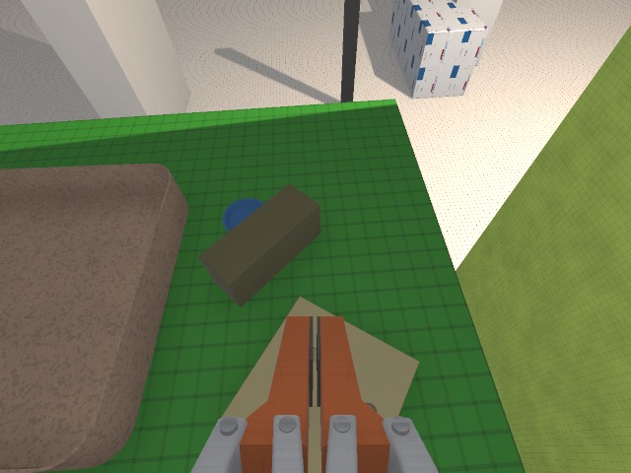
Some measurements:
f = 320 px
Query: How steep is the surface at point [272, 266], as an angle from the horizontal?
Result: Approx. 90°.
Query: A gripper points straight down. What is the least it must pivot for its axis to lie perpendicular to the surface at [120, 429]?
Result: Approx. 90°.
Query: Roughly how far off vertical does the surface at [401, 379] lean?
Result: Approx. 90°.
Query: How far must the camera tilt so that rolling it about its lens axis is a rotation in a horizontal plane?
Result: Approx. 34°.
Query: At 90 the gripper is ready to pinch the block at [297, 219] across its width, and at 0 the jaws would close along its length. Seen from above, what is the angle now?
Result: Approx. 48°.
